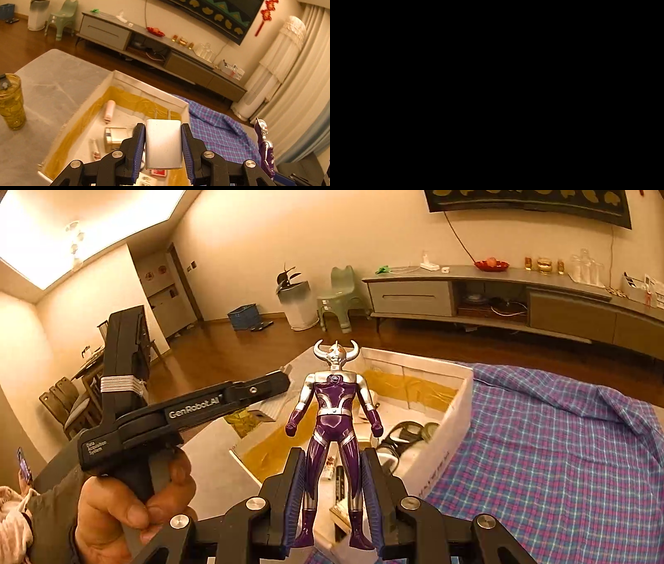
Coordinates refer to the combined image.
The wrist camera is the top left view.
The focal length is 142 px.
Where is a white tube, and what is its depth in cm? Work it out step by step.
Location: (109, 110)
Edge pixels: (106, 123), (112, 100)
Apparent span = sqrt((112 - 106)**2 + (123 - 100)**2) = 24 px
True span ~ 6.3 cm
Depth = focal length * true span / apparent span = 142 * 6.3 / 24 = 37.3 cm
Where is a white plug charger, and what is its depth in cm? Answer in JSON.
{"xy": [163, 145], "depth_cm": 10.7}
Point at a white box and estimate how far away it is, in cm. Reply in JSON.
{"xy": [149, 88], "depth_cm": 36.9}
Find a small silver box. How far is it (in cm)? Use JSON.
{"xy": [115, 137], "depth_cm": 28.5}
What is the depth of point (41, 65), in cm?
38.5
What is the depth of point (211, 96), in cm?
197.2
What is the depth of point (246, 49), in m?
1.756
